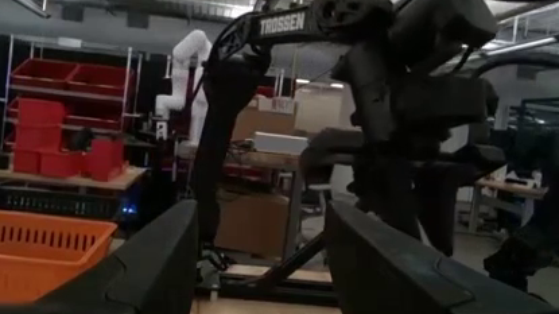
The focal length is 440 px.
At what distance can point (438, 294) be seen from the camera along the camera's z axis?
66mm

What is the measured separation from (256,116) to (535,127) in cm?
373.8

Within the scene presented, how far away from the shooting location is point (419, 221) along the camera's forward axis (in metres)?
0.394

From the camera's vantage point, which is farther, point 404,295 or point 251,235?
point 251,235

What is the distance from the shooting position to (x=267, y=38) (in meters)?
0.563

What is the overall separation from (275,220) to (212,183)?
2.347m

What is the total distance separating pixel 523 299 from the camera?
6.6cm

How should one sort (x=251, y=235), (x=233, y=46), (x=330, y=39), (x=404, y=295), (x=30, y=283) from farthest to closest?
(x=251, y=235) → (x=233, y=46) → (x=330, y=39) → (x=30, y=283) → (x=404, y=295)

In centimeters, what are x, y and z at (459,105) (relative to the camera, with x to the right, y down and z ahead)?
(14.2, -4.1, 36.4)

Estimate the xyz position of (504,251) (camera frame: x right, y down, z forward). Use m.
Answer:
(0.444, 0.188, 0.925)

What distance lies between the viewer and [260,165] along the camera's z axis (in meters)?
2.585

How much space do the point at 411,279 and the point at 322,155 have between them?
29.5 cm

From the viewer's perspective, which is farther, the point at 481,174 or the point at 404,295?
the point at 481,174

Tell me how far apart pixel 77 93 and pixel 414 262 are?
368.4 cm

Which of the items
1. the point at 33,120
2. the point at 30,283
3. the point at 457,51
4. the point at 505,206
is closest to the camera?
the point at 30,283

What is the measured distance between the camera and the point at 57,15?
4.851m

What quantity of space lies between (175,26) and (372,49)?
5.051m

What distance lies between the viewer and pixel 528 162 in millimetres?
5199

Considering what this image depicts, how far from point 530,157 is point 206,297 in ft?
17.332

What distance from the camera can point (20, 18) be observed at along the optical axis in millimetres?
4775

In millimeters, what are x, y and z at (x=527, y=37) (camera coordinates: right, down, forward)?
(2628, -1287, 4941)

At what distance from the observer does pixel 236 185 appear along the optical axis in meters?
3.163

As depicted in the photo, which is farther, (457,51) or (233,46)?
(233,46)
